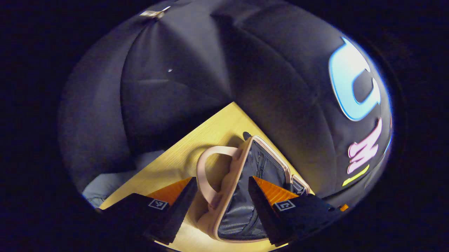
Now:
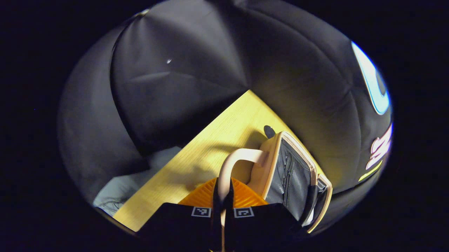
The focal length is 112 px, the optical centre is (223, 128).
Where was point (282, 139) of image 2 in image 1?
[254, 141]
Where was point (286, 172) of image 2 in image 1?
[259, 167]
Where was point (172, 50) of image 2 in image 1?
[174, 60]
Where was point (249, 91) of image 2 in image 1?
[233, 102]
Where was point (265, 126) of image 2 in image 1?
[244, 132]
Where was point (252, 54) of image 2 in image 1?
[238, 71]
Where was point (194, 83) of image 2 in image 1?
[187, 92]
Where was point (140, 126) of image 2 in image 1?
[135, 125]
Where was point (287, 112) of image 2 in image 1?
[264, 122]
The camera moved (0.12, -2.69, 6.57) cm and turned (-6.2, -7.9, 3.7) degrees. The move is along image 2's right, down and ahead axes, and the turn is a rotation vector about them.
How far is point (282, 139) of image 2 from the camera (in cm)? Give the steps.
Same point in image 1: (254, 141)
Lens distortion: too large to triangulate
Depth by eye ≈ 23.3 cm
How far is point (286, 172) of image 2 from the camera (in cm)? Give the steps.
Same point in image 1: (259, 167)
Lens distortion: too large to triangulate
Depth by eye ≈ 20.7 cm
